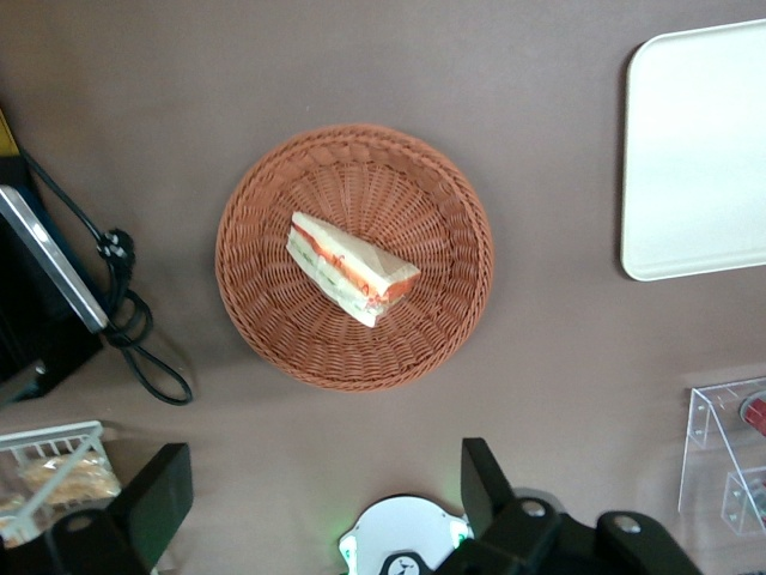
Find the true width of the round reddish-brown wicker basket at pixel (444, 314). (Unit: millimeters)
290 mm.
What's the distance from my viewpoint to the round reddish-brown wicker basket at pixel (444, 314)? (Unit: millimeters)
541 mm.
